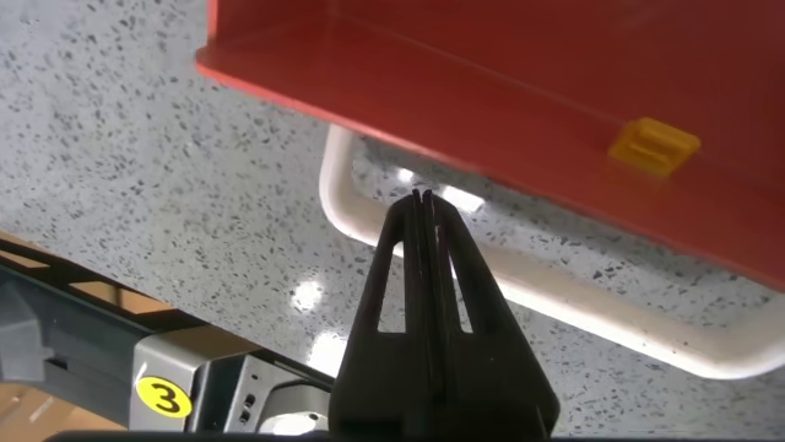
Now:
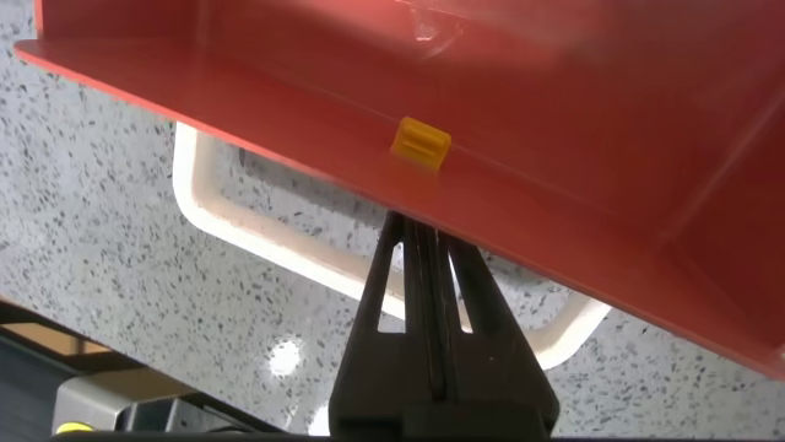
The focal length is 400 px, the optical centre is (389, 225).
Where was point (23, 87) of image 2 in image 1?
[92, 38]
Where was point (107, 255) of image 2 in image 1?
[191, 226]
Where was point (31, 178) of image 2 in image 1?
[103, 143]
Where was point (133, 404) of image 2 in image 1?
[207, 362]
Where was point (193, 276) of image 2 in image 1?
[287, 249]
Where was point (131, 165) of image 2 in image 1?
[221, 128]
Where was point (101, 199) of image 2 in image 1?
[184, 166]
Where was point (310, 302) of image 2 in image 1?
hidden
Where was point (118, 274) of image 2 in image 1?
[203, 245]
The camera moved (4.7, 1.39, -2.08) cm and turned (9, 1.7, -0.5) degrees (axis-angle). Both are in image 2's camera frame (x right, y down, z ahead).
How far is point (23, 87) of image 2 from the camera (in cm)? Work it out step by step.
Match in image 1: (92, 38)
Lens distortion: small
Without the rotation = (92, 38) rotated by (-9, -1.7, 0.5) degrees = (93, 104)
Shift in x = 93 - 23 = 70 px
Pixels from centre = 93 - 389 = -296 px
Depth = (focal length * move right - pixels from centre * move ahead) / shift = (400 * 4.7 - (-296) * (-2.08)) / 70 = (1880 - 615.68) / 70 = 1264.32 / 70 = 18.1 cm
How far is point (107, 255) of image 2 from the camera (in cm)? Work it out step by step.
Match in image 1: (191, 226)
Lens distortion: small
Without the rotation = (191, 226) rotated by (-9, -1.7, 0.5) degrees = (173, 288)
Shift in x = 173 - 107 = 66 px
Pixels from centre = 173 - 389 = -216 px
Depth = (focal length * move right - pixels from centre * move ahead) / shift = (400 * 4.7 - (-216) * (-2.08)) / 66 = (1880 - 449.28) / 66 = 1430.72 / 66 = 21.7 cm
